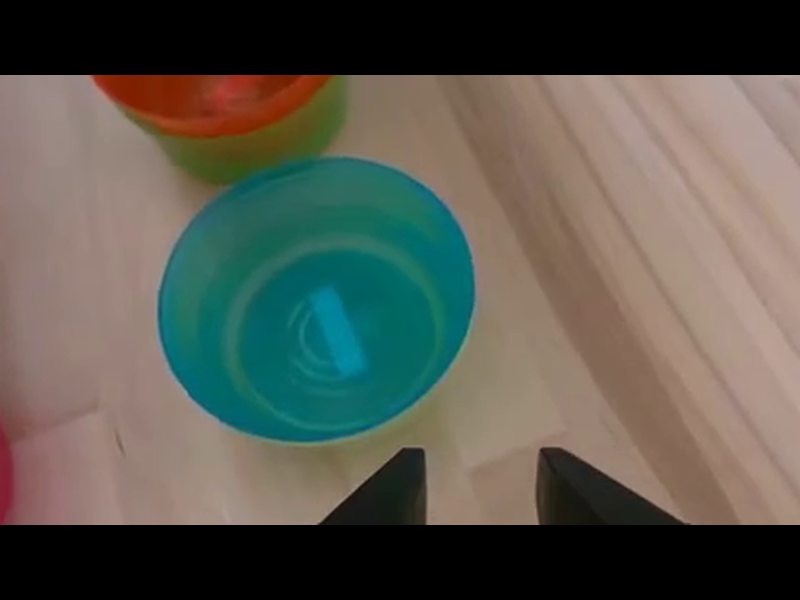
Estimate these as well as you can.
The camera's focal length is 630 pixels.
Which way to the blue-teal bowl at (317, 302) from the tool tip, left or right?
left
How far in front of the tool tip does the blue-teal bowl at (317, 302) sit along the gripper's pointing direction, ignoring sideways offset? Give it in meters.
0.176 m
